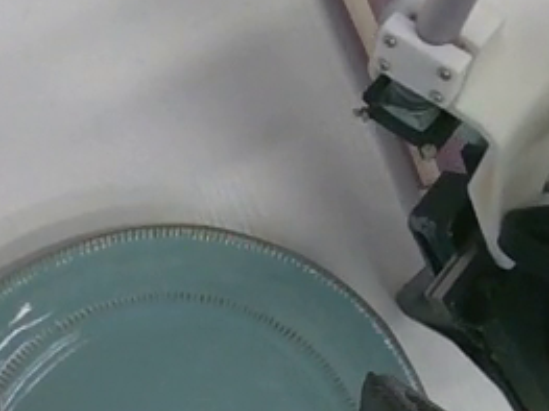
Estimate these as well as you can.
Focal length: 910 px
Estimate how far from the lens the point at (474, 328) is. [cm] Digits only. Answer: 26.1
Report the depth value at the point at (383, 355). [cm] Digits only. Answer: 37.8
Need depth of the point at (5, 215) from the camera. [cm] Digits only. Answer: 36.0
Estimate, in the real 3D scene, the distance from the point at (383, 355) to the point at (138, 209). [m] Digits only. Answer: 0.117
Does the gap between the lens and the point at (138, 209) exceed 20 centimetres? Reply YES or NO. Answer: YES
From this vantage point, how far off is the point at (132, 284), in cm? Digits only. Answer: 36.0
